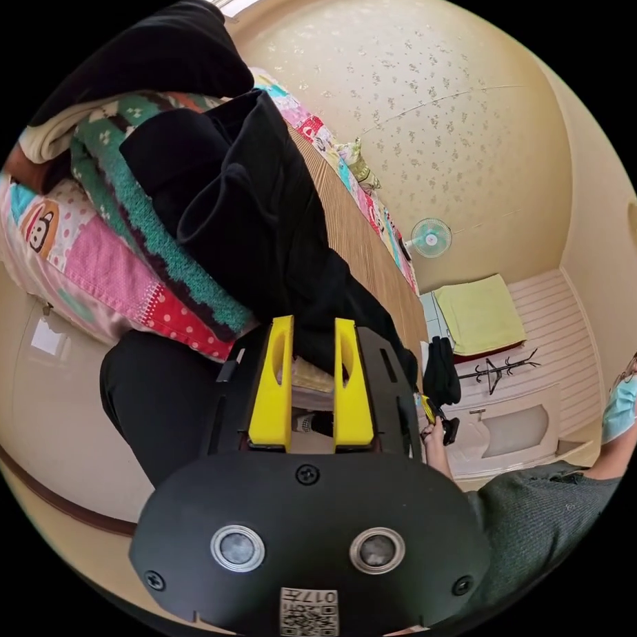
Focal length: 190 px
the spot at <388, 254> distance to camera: 114.6 cm.
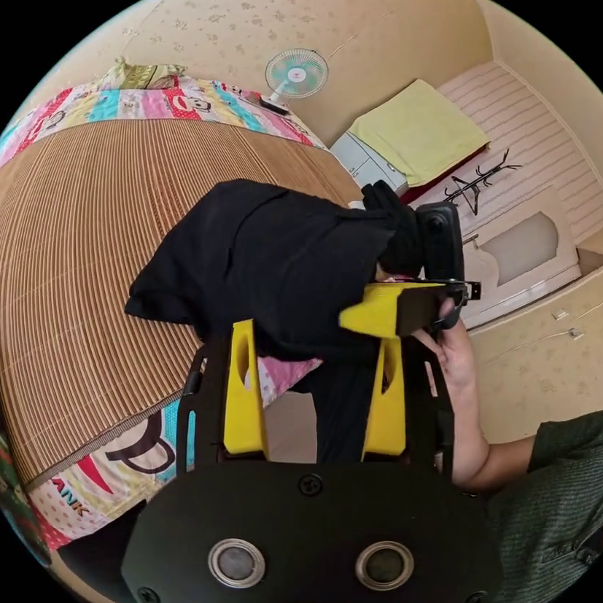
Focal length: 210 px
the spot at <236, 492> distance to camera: 3.9 cm.
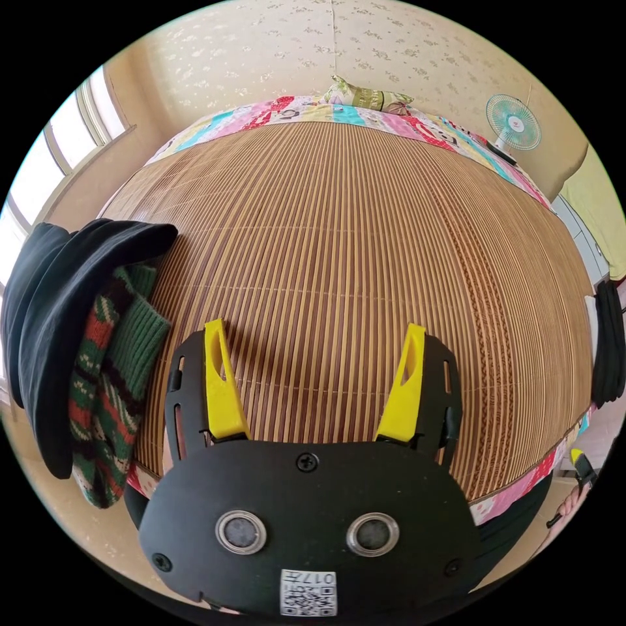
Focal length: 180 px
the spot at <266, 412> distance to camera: 15.8 cm.
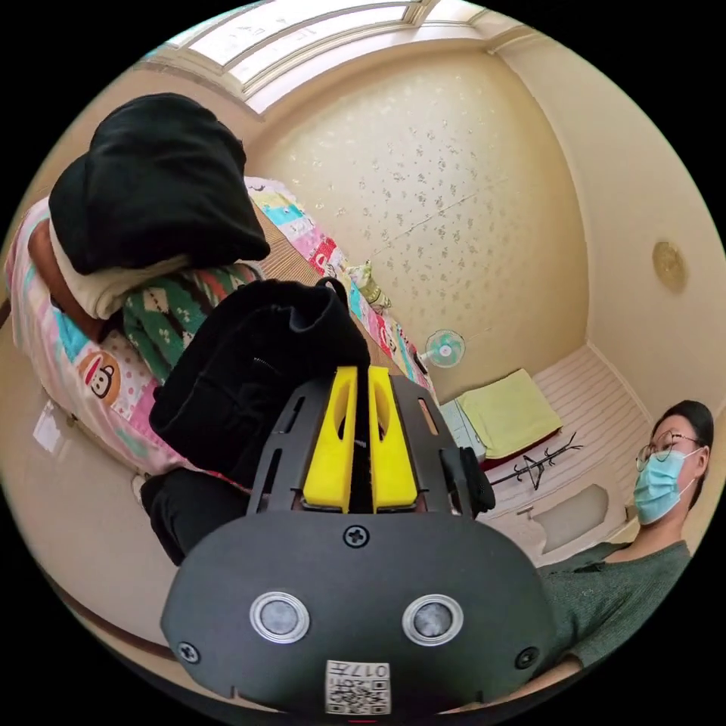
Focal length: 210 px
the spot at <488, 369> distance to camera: 254.5 cm.
